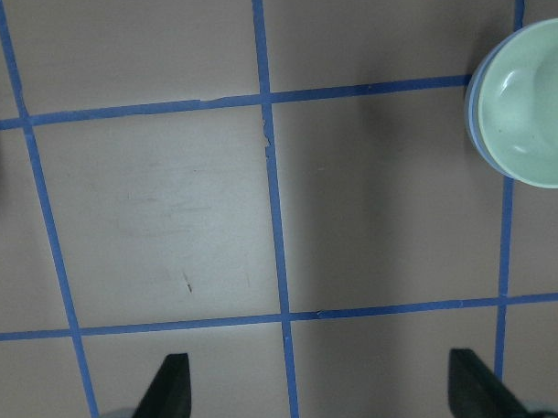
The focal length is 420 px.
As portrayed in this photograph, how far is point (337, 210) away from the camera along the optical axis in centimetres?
44.4

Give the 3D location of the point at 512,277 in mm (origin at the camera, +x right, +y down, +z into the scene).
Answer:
(255, 75, 460)

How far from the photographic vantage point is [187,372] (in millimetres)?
143

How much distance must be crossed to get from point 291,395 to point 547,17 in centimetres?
47.9

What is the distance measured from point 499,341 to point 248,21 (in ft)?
1.441

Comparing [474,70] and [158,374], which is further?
[474,70]

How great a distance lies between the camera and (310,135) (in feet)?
1.393

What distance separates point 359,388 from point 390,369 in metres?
0.042

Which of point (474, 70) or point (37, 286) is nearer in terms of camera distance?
point (474, 70)

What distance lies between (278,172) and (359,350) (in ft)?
0.747

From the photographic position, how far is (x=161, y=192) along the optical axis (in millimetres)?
442

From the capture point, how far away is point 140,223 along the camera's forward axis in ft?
1.482

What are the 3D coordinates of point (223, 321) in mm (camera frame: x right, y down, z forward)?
(-63, 127, 481)

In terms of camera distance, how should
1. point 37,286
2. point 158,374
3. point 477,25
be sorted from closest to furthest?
1. point 158,374
2. point 477,25
3. point 37,286

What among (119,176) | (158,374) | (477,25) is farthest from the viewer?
(119,176)

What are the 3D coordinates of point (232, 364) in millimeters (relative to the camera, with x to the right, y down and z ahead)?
(-54, 181, 495)

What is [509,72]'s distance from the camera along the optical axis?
0.388 metres

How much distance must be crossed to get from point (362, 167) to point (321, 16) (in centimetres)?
15.0

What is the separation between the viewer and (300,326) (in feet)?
1.576

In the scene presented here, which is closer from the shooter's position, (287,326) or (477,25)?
(477,25)

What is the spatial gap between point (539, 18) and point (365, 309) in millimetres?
335

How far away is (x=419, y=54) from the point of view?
0.402m

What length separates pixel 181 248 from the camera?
1.504 ft
